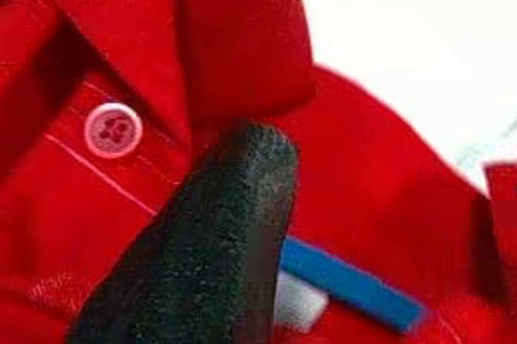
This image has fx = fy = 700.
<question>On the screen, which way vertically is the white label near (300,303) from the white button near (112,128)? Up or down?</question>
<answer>down</answer>
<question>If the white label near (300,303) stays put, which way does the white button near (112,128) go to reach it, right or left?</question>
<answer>right</answer>
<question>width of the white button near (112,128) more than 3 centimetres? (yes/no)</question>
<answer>no</answer>
